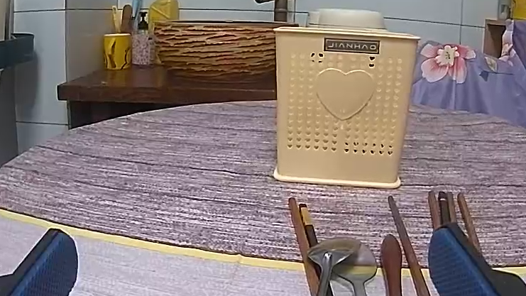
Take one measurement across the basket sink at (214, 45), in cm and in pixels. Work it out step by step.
True size ≈ 13.0 cm
Edges: (214, 23), (214, 78)
Size in pixels = 78 - 23 = 55 px
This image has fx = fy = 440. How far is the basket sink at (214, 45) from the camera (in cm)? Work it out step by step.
Distance from the camera = focal length * true size / size in pixels = 440 * 13.0 / 55 = 104.0 cm
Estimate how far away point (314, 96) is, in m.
0.42
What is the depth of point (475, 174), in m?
0.45
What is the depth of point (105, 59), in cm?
126.4
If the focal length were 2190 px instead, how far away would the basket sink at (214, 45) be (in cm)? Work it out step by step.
Distance from the camera = focal length * true size / size in pixels = 2190 * 13.0 / 55 = 517.6 cm
